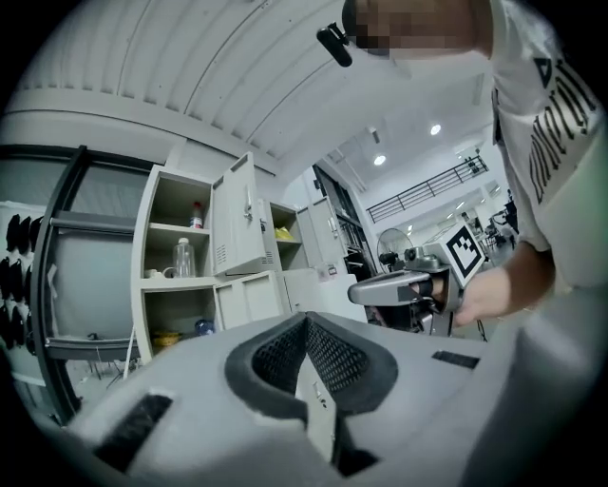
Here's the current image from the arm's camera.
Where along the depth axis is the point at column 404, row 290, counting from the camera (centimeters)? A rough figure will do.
About 15 cm
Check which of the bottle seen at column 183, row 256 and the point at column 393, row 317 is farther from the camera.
The bottle seen at column 183, row 256
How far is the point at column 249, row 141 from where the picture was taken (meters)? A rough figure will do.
About 1.38 m
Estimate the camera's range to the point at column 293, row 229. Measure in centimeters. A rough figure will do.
About 109 cm
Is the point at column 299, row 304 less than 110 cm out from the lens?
Yes
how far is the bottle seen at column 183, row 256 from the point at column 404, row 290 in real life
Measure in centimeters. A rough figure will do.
About 64 cm
